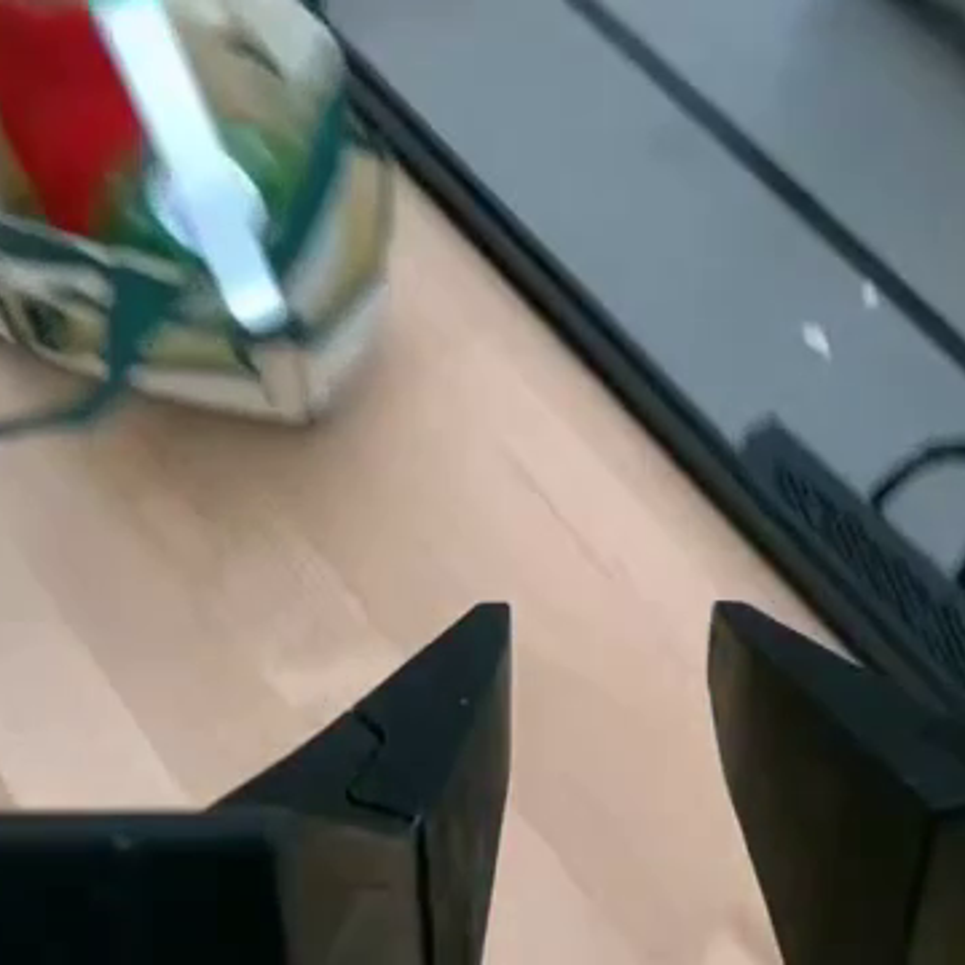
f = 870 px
<question>I need to center on the bag seen at x=108, y=306. Shift left or right? Reply in plain English.</question>
<answer>Hmm, left.</answer>
<question>How much do I need to move up or down, in my own frame, to center the gripper on the bag seen at x=108, y=306? Give it in mm. Reply in plain English.</question>
<answer>Looks like 15 mm up.</answer>
<question>In the direction the gripper is pointing, how far off is the bag seen at x=108, y=306? Give it in mm. Reply in plain English.</question>
<answer>168 mm or so.</answer>
